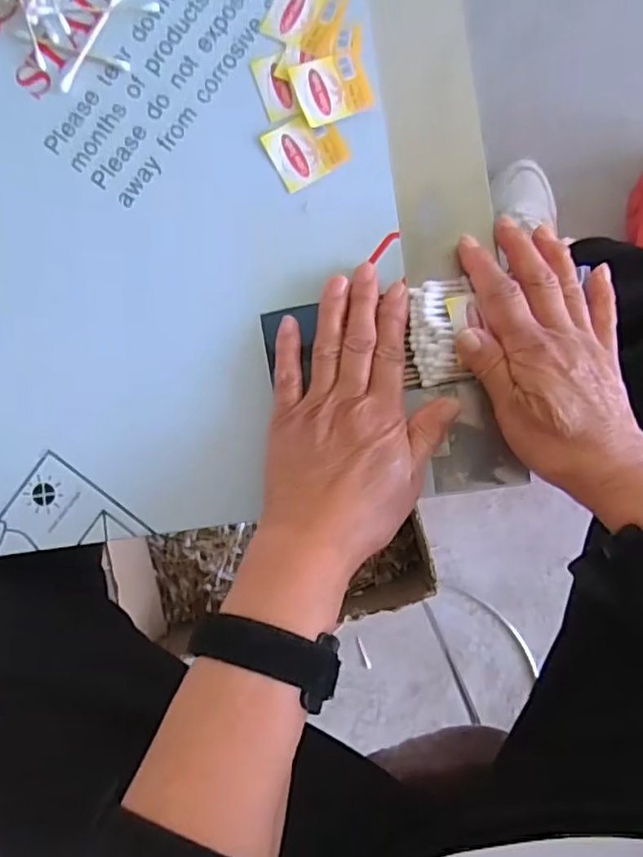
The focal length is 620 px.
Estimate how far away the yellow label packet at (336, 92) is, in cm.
37.4
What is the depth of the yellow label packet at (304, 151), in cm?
37.6
